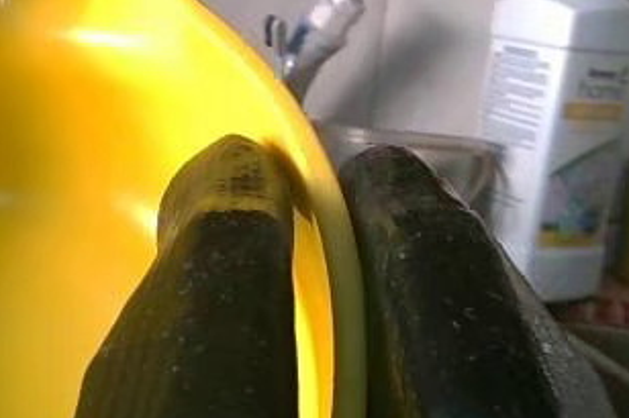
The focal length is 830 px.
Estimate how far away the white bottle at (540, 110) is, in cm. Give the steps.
True span ≈ 8.2 cm
Opposite edges: (485, 98), (622, 129)
Apparent span = sqrt((622 - 485)^2 + (129 - 98)^2) = 140 px
Depth = focal length * true span / apparent span = 830 * 8.2 / 140 = 48.6 cm
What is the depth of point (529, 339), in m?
0.063
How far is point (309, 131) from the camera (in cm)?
9.5
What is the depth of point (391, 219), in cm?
7.8
